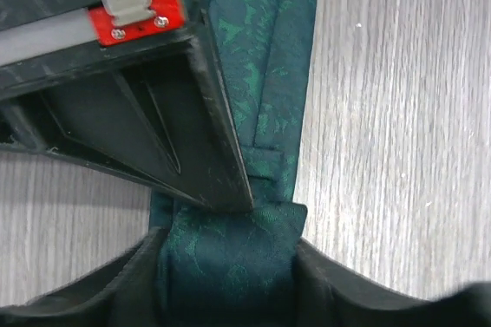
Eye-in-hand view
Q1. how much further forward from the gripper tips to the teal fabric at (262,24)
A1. Looks like 7.3 centimeters.

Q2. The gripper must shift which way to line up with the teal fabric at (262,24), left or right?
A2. Pretty sure it's right.

